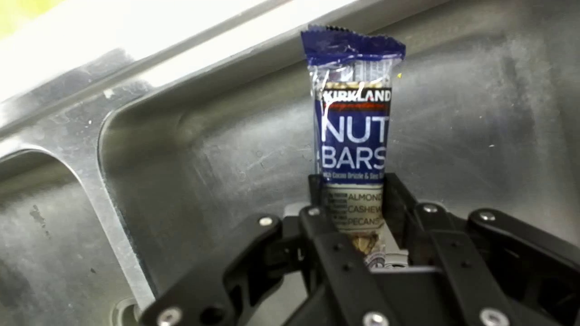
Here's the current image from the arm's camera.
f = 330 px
The scene depth at the spot at column 90, row 116 is 260 millimetres.
From the lens, the spot at column 452, row 269 is about 86 millimetres away.
The spot at column 473, row 206 is at a depth of 319 millimetres.
As the crow flies, the spot at column 452, row 269 to the spot at column 90, row 116 is 273 millimetres.
The spot at column 541, row 100 lies at roughly 276 millimetres from the camera.
distance from the spot at column 17, row 33 to the spot at column 32, row 146 is roughly 92 millimetres
The depth of the spot at column 17, row 33 is 257 millimetres.
The spot at column 416, row 59 appears at a camera distance of 296 millimetres.
